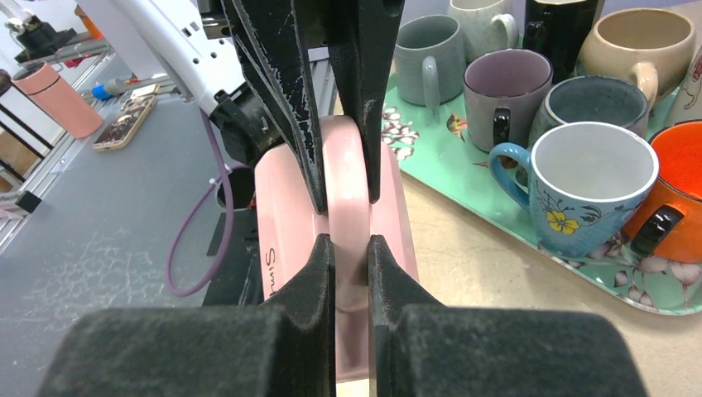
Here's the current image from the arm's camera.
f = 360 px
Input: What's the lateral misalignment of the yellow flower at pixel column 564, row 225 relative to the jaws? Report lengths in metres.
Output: right by 0.161
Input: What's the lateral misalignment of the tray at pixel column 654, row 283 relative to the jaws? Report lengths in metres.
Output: right by 0.250
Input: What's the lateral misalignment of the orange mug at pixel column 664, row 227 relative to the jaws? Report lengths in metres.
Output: right by 0.217
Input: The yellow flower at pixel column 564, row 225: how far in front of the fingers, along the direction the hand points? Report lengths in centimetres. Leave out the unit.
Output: 7.8
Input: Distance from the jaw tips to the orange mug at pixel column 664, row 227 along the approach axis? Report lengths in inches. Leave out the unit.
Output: 2.4
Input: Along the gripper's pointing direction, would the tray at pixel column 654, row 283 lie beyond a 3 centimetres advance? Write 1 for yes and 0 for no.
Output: 1
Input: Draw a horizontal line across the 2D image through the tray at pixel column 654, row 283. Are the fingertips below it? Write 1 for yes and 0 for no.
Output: 0
